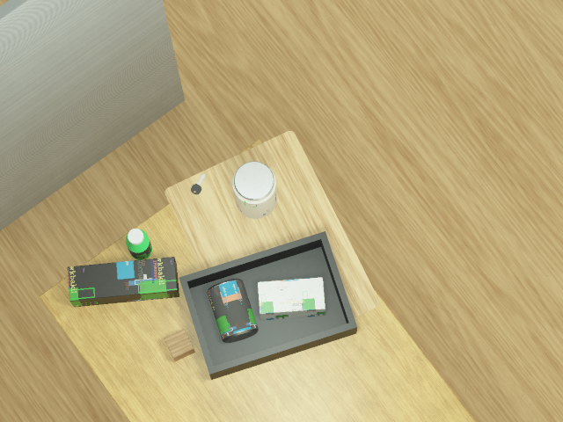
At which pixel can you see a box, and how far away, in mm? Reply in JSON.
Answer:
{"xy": [291, 298], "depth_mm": 3854}

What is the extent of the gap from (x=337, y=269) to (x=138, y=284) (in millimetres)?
389

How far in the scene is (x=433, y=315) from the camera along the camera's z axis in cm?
461.5

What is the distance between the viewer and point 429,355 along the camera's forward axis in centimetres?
459.3

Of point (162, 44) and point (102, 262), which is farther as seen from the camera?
point (162, 44)

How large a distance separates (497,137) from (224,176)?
957mm

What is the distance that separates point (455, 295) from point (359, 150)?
414 mm

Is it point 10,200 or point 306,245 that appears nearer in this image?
point 306,245

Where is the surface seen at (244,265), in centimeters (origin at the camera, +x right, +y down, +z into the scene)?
(-7.3, 10.8, 389.6)

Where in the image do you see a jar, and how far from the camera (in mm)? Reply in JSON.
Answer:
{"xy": [255, 190], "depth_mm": 3828}

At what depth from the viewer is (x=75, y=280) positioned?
3.879 m

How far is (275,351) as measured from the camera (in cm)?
383.4

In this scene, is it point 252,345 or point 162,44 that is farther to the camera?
point 162,44

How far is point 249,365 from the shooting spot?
3.872 m

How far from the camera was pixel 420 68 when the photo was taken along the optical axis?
475.3 centimetres

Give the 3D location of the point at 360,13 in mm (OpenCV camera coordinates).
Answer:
(190, -476, 4787)

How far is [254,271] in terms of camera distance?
12.941 ft

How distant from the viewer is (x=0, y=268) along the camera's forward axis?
4657 millimetres

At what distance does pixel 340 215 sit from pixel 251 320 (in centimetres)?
86.1
